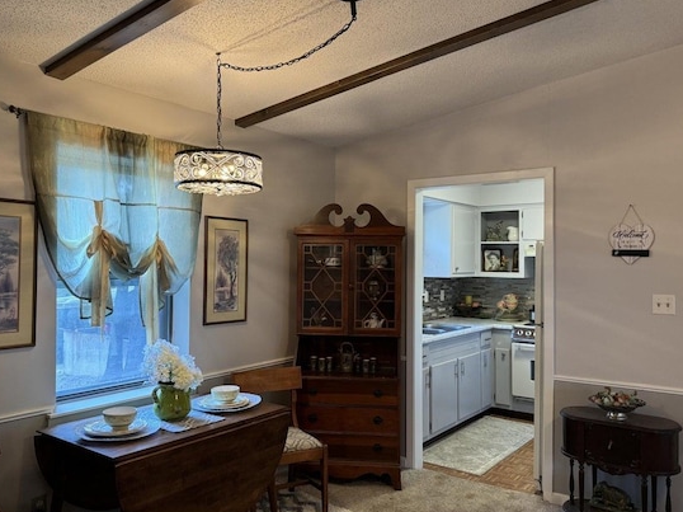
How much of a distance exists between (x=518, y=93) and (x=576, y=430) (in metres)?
2.06

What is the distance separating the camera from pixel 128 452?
7.03 ft

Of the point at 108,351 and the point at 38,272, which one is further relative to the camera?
the point at 108,351

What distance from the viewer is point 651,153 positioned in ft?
9.92

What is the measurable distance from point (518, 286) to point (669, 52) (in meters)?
3.02

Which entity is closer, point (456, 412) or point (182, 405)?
point (182, 405)

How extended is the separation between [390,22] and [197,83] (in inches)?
42.6

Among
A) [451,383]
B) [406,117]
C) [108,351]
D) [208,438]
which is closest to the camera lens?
[208,438]

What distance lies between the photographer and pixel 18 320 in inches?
95.5

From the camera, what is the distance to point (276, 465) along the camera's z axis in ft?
9.01

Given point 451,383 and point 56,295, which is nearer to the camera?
point 56,295

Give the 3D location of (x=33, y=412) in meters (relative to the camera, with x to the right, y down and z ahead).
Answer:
(-1.39, 0.71, 2.48)

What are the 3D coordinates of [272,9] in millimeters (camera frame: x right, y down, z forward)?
(-280, -1000, 2212)

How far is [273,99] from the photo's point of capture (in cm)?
320

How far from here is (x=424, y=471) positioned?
3.78 metres

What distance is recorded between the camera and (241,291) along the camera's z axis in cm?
348

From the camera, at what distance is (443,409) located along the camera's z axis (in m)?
4.45

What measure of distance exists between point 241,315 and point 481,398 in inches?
105

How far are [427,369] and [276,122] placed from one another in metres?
2.17

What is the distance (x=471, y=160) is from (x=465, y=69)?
0.75m

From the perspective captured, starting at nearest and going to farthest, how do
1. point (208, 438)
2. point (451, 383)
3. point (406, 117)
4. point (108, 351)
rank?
1. point (208, 438)
2. point (108, 351)
3. point (406, 117)
4. point (451, 383)

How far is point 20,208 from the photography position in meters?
2.43

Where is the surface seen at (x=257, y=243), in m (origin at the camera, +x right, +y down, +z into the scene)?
(-0.56, -0.08, 3.60)
